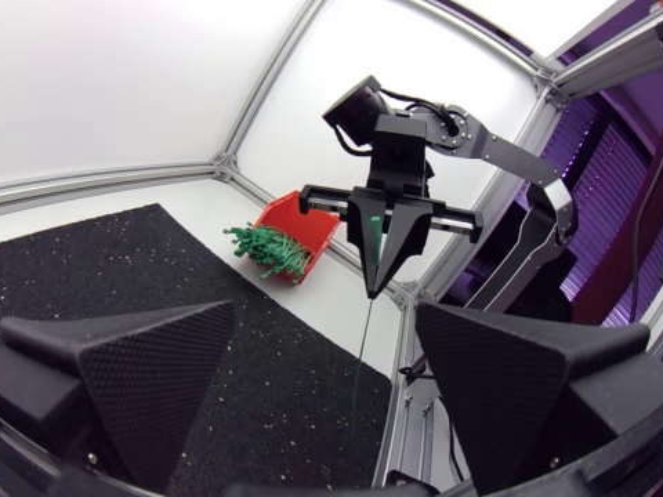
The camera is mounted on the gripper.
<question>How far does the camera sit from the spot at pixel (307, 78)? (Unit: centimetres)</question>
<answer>It's about 81.1 centimetres away.</answer>
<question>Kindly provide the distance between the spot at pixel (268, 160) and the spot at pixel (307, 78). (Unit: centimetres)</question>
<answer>The distance is about 27.8 centimetres.</answer>
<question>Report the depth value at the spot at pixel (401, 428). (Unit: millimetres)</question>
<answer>Close to 413 millimetres.</answer>
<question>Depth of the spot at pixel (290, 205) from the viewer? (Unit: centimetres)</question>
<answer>Roughly 77.3 centimetres from the viewpoint.</answer>
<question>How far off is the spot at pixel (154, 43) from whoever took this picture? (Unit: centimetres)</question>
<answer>43.3 centimetres from the camera.</answer>
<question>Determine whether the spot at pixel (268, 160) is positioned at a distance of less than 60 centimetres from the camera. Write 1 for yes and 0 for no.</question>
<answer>0</answer>
